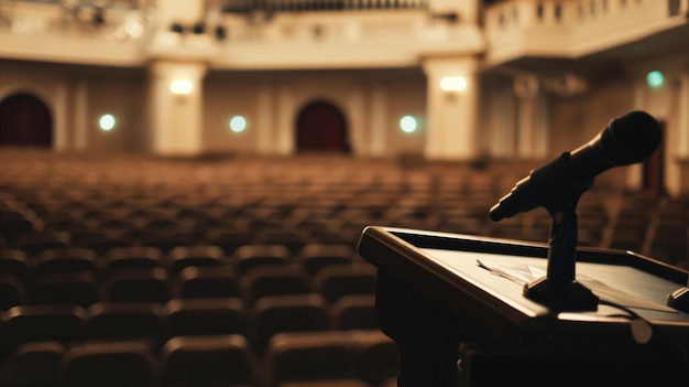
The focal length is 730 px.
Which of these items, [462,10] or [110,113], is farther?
[110,113]

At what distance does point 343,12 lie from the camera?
20.1m

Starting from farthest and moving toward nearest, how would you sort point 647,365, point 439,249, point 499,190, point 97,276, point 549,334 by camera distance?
point 499,190, point 97,276, point 439,249, point 647,365, point 549,334

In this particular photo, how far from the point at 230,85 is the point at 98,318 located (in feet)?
59.7

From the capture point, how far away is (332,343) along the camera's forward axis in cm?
335

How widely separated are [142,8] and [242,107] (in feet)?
12.7

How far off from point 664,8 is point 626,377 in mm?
11840

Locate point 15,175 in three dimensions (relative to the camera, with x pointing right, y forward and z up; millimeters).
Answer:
(-5306, 11867, 284)

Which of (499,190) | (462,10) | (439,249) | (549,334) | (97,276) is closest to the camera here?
(549,334)

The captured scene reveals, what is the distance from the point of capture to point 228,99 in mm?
21594

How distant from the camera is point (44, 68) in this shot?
66.0ft

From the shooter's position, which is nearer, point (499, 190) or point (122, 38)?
point (499, 190)

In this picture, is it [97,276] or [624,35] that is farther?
[624,35]

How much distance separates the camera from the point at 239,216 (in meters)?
8.68

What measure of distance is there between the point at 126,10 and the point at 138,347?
62.4 ft

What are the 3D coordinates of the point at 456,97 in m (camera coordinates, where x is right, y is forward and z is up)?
(2.61, 17.17, 2.24)

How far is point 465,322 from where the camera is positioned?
1025 mm

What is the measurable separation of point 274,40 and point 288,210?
10.8 metres

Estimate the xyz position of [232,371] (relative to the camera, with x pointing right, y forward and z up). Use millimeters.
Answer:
(-488, 3213, -775)

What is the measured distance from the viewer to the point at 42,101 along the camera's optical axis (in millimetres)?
21109

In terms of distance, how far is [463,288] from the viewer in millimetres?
965

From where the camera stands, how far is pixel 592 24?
14.0 meters

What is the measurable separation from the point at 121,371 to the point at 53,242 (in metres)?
3.60
